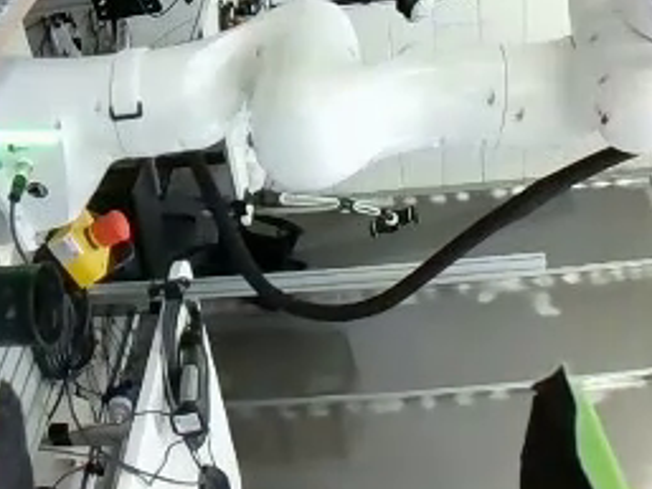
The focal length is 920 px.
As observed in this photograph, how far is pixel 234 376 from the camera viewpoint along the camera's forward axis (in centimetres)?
368.0

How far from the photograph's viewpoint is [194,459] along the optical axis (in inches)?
48.30

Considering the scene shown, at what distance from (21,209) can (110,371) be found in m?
0.325

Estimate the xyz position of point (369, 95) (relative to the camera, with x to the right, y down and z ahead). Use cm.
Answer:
(4.0, -13.5, 82.8)

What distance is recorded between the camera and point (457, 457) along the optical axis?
10.649 ft

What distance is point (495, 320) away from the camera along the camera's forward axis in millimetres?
3694

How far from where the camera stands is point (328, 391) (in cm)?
354.7

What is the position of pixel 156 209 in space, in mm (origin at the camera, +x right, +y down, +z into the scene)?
(-222, -46, 1190)

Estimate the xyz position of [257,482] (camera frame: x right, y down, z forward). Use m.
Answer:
(-0.236, 0.869, 3.265)

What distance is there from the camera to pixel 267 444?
3.395m

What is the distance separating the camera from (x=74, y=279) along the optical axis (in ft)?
3.472

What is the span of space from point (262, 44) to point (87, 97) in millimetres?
183

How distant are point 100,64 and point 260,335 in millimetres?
2998

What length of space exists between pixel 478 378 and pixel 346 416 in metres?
0.526

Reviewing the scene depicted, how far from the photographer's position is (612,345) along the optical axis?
350.8 centimetres

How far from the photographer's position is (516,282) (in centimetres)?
382.7
